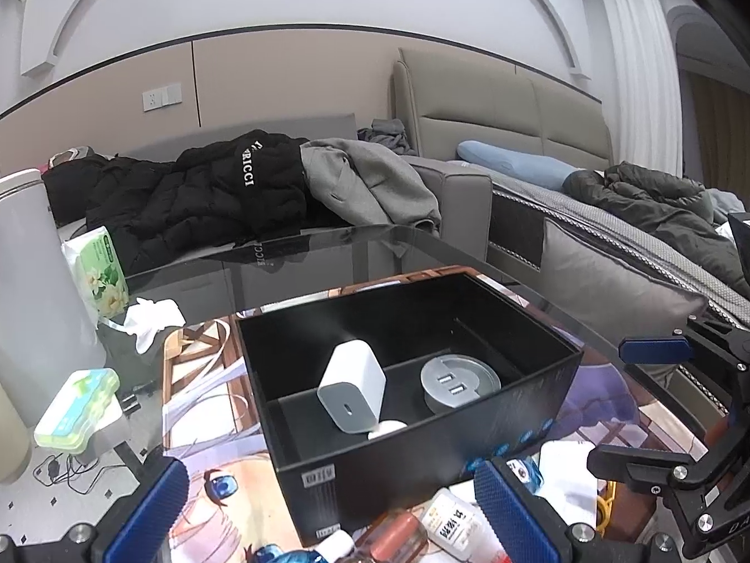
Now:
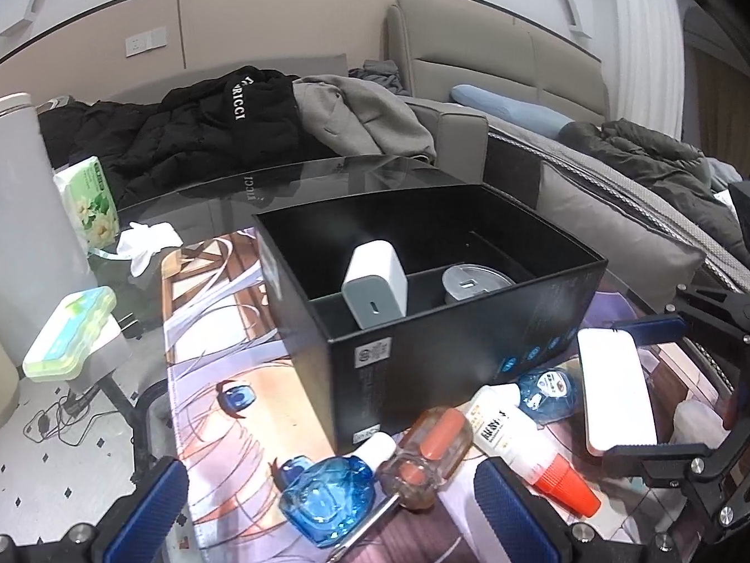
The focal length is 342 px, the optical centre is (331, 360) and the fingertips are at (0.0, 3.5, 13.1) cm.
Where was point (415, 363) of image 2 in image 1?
[370, 474]
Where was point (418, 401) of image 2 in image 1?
[378, 502]
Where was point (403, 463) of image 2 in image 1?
[354, 562]
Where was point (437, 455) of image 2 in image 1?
[385, 557]
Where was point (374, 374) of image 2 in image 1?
[326, 488]
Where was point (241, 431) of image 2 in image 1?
[223, 518]
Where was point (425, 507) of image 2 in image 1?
out of view
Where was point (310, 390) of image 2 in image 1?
[281, 488]
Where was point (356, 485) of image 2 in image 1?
out of view
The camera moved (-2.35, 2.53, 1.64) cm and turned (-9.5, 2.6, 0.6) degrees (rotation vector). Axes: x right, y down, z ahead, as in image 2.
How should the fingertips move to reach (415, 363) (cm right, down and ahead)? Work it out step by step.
In image 1: (370, 474)
Lens distortion: small
Corrected for the turn = (370, 474) rotated by (9.5, -2.6, -0.6) degrees = (354, 413)
Disparity in x = 354 - 415 = -61 px
Pixels from centre = 354 - 331 = 23 px
Depth = (focal length × move right - pixels from centre × move ahead) / disparity = (342 × (-2.35) - 23 × 1.64) / (-61) = (-803.7 - 37.72) / (-61) = -841.42 / (-61) = 13.8 cm
Right of the camera = (x - centre x) × depth / focal length = (415 - 331) × 13.8 / 342 = 3.4 cm
Down from the camera = (y - centre y) × depth / focal length = (363 - 360) × 13.8 / 342 = 0.1 cm
From the fingertips = (right, down, depth) - fingertips = (3.4, 0.1, 13.8) - (0.0, 3.5, 13.1) = (3.4, -3.4, 0.7) cm
Is that point where the fingertips would close? no
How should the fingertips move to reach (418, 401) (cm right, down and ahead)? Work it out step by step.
In image 1: (378, 502)
Lens distortion: small
Corrected for the turn = (378, 502) rotated by (9.5, -2.6, -0.6) degrees = (361, 438)
Disparity in x = 361 - 418 = -57 px
Pixels from centre = 361 - 331 = 30 px
Depth = (focal length × move right - pixels from centre × move ahead) / disparity = (342 × (-2.35) - 30 × 1.64) / (-57) = (-803.7 - 49.2) / (-57) = -852.9 / (-57) = 15.0 cm
Right of the camera = (x - centre x) × depth / focal length = (418 - 331) × 15.0 / 342 = 3.8 cm
Down from the camera = (y - centre y) × depth / focal length = (401 - 360) × 15.0 / 342 = 1.8 cm
From the fingertips = (right, down, depth) - fingertips = (3.8, 1.8, 15.0) - (0.0, 3.5, 13.1) = (3.8, -1.7, 1.9) cm
Is that point where the fingertips would close? no
